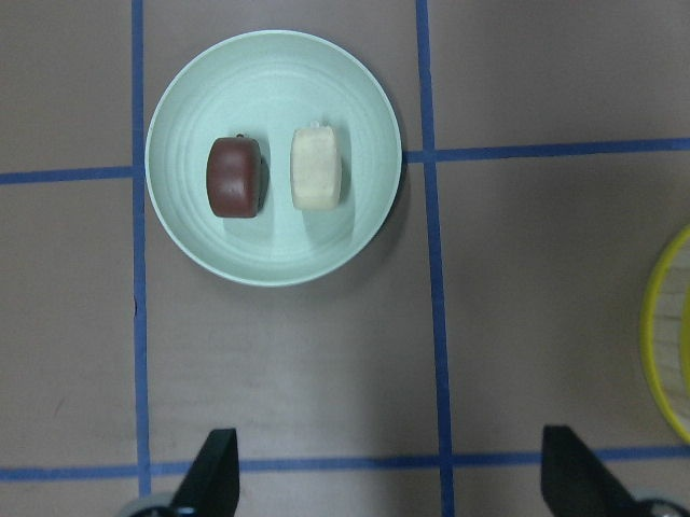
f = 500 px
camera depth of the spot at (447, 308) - 0.400 m
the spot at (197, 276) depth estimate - 0.410 m
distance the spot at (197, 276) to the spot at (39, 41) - 0.247 m
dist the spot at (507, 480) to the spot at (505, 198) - 0.223 m
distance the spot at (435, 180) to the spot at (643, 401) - 0.238 m
